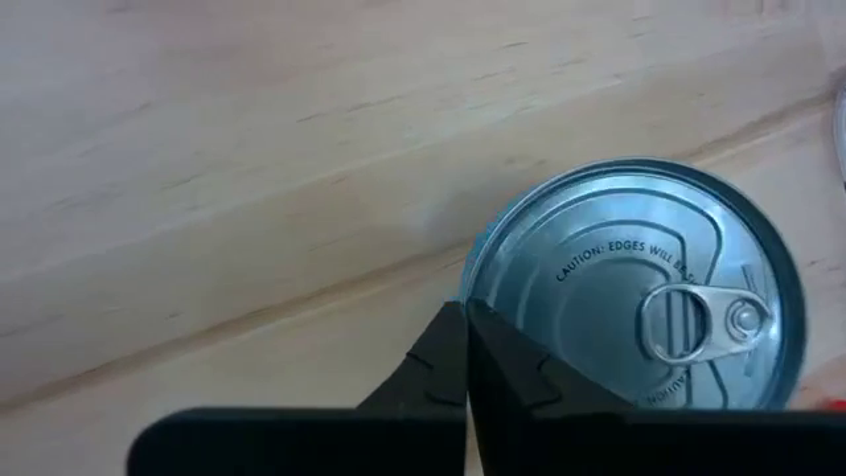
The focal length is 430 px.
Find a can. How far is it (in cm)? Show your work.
Location: (629, 262)
Opposite edges: (522, 196), (799, 369)
Span in pixels = √((799 - 522)² + (369 - 196)²) = 327 px
Physical span ≈ 8.4 cm
Distance = focal length × physical span / span in pixels = 430 × 8.4 / 327 = 11.0 cm
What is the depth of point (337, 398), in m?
0.13
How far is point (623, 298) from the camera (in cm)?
10.5
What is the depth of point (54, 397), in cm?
11.4
